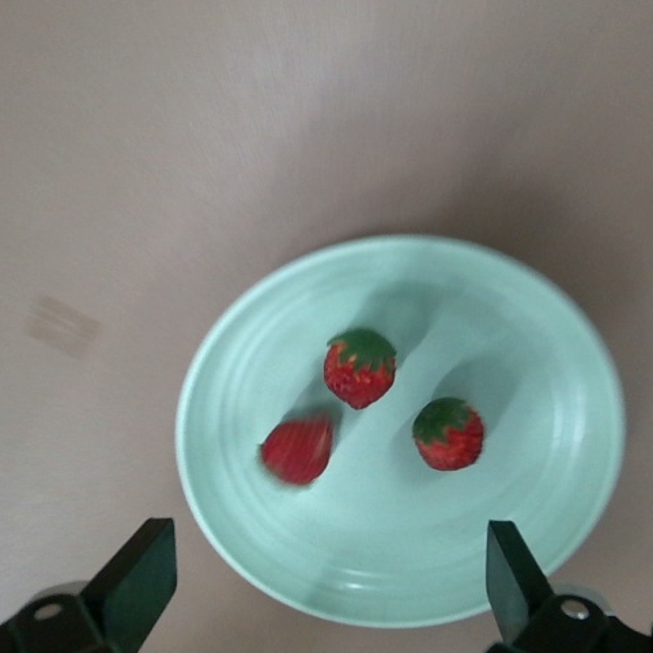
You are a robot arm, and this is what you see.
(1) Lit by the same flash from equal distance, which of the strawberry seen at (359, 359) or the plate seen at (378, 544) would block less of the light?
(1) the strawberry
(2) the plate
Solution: (1)
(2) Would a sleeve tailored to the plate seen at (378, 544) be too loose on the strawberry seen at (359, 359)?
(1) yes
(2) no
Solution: (1)
